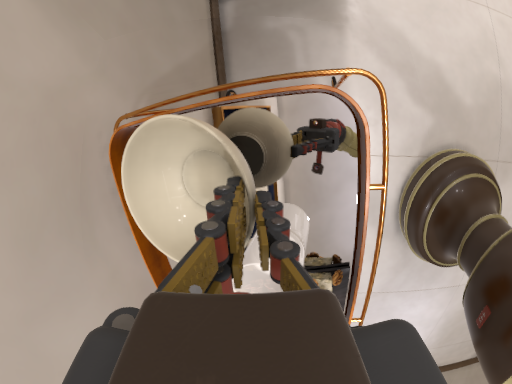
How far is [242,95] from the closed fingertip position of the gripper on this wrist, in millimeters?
133

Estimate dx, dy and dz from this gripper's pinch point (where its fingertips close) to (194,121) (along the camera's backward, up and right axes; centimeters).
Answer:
(1.2, 6.6, -4.1)

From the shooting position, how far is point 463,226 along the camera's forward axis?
532 mm

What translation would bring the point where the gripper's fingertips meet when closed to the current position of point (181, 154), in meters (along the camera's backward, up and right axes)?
(-0.066, 0.055, -0.077)

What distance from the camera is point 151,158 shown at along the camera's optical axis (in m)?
0.224

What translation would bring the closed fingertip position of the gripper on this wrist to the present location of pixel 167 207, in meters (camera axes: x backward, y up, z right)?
(-0.081, -0.004, -0.100)

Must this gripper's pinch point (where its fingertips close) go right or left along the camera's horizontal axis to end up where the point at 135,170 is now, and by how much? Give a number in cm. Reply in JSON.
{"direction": "left", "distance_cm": 12.5}

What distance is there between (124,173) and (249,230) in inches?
5.69

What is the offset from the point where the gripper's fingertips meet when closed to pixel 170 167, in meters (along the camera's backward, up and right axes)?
(-0.073, 0.042, -0.093)

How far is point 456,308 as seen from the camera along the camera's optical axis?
0.969 meters

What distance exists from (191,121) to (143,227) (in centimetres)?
13.8

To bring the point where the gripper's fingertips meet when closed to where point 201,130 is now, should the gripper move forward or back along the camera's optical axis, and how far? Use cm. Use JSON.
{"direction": "forward", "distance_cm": 2.9}

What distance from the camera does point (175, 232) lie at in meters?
0.243

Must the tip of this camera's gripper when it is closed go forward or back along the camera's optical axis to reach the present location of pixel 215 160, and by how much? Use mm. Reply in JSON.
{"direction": "forward", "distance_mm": 63}

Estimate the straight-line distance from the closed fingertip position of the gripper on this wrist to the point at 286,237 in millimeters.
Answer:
52

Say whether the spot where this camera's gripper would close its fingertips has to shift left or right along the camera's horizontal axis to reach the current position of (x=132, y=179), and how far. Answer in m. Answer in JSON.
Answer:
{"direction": "left", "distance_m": 0.129}

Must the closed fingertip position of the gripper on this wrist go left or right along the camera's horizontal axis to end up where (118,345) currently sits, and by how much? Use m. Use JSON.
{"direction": "left", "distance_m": 0.028}

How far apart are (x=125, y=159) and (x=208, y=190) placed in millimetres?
98

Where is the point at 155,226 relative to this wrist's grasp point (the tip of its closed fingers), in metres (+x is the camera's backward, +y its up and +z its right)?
(-0.068, -0.025, -0.110)

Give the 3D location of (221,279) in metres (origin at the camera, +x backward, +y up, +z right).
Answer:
(-0.104, -0.043, -0.017)
